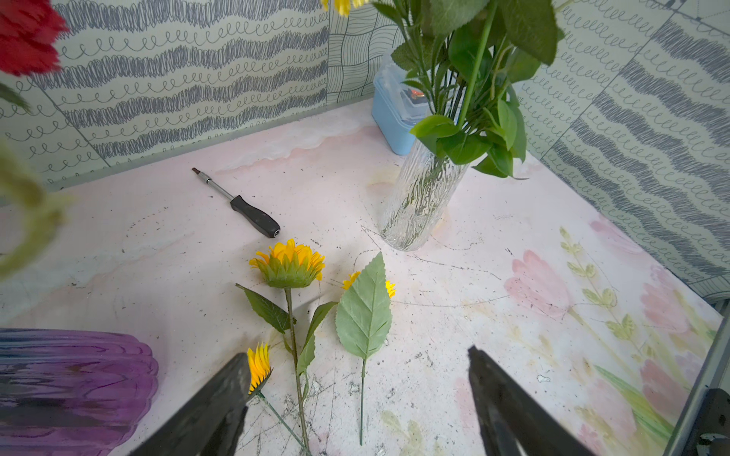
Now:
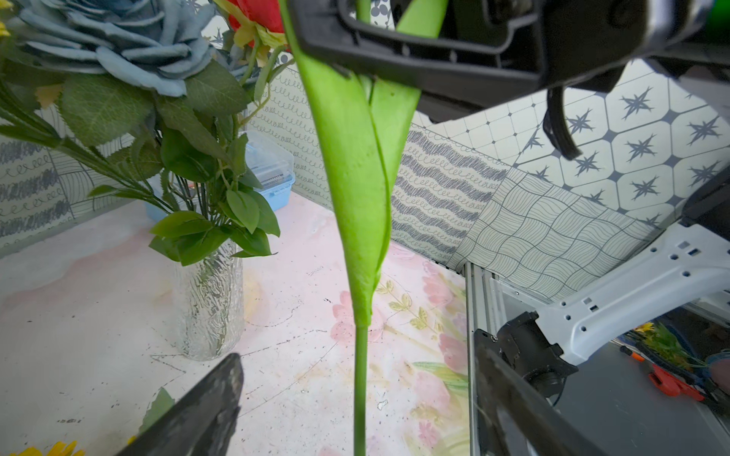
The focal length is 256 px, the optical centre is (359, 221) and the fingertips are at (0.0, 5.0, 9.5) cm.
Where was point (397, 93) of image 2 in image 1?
out of view
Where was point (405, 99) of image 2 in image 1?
out of view
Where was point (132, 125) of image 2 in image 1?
[477, 11]
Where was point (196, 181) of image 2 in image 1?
[462, 83]
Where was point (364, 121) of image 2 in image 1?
out of view
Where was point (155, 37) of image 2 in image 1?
out of view
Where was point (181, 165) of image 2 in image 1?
[462, 61]
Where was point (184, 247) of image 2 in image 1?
[448, 147]
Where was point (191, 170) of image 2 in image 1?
[469, 68]
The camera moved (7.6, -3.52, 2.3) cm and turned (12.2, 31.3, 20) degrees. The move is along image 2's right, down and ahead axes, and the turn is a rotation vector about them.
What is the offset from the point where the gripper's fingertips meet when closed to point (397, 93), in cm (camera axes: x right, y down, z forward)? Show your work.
Match in image 1: out of view, so can't triangulate
Depth by eye ~ 8.0 cm
Right of the camera ~ 1.2 cm
Down from the camera ~ -3.8 cm
Offset = (right, down, depth) - fingertips = (1.2, -3.8, 8.0) - (0.0, 5.0, 9.5) = (1.2, -8.8, -1.5) cm
Between the fingers? no
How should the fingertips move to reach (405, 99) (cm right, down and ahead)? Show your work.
Match in image 1: out of view, so can't triangulate
Depth by eye ~ 8.1 cm
Right of the camera ~ 1.4 cm
Down from the camera ~ -3.6 cm
Offset = (right, down, depth) - fingertips = (1.4, -3.6, 8.1) - (0.0, 5.0, 9.5) = (1.4, -8.6, -1.4) cm
Between the fingers? no
